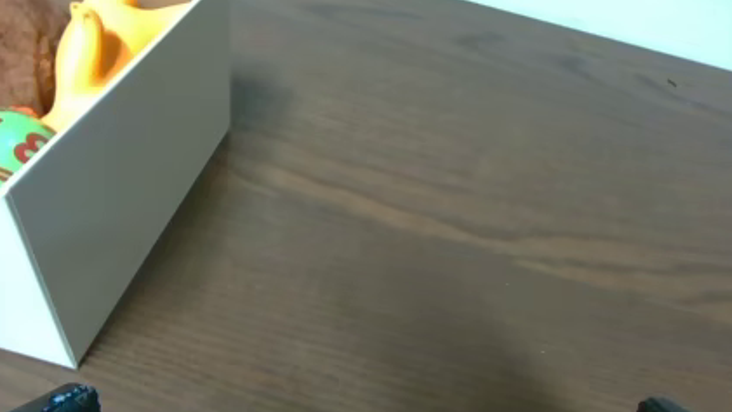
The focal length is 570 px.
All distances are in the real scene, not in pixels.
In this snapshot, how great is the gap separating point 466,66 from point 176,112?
0.907 ft

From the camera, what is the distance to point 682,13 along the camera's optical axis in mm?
532

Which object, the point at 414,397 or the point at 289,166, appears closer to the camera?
the point at 414,397

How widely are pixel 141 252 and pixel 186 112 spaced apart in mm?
77

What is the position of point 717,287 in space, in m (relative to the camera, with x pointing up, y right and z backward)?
(-0.049, 0.210, -0.335)

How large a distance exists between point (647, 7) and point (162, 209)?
1.579 ft

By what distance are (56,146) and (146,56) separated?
6.6 centimetres

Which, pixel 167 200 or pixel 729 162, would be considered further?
pixel 729 162

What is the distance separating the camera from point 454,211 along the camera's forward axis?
34.6 centimetres

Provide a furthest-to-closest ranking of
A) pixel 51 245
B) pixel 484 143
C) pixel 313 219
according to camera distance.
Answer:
pixel 484 143 → pixel 313 219 → pixel 51 245

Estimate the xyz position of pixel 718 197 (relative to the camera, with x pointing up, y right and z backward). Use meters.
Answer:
(0.006, 0.252, -0.402)

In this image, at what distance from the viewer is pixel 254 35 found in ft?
1.511

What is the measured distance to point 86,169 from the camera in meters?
0.207

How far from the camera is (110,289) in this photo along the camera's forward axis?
252mm

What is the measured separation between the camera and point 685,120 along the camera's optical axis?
1.552 ft

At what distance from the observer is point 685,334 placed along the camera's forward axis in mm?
304

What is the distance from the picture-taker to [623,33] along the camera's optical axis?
557mm

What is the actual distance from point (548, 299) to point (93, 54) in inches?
10.21

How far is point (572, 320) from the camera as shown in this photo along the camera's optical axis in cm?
29.9

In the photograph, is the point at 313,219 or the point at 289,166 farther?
the point at 289,166

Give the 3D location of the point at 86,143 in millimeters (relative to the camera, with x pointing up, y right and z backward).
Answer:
(22, -101, -202)

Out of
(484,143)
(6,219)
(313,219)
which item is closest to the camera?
(6,219)

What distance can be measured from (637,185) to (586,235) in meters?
0.078
